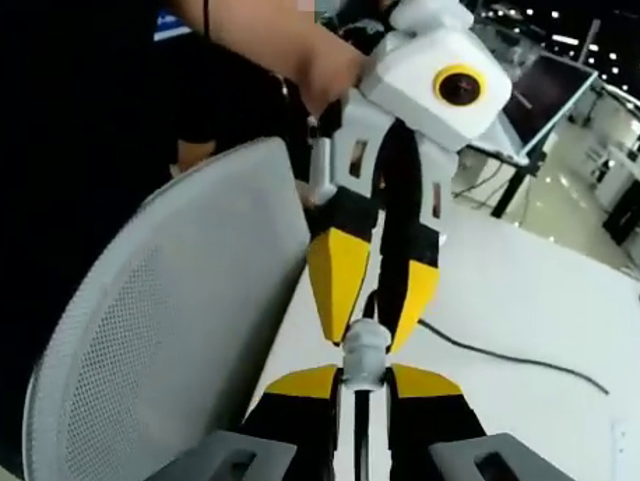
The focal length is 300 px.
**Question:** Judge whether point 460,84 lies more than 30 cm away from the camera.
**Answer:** No

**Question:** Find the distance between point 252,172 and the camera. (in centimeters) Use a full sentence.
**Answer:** Relative to the camera, point 252,172 sits at a depth of 32.3 cm.

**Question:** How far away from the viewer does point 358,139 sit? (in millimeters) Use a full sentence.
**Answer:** Along the camera's viewing axis, point 358,139 is 145 mm out.

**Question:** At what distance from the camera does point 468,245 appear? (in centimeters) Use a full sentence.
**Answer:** The range from the camera to point 468,245 is 49.0 cm.

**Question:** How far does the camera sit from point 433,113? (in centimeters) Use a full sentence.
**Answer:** From the lens, point 433,113 is about 13.9 cm away.

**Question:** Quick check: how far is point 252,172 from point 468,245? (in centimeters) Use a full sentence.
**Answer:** The direct distance between point 252,172 and point 468,245 works out to 39.4 cm.

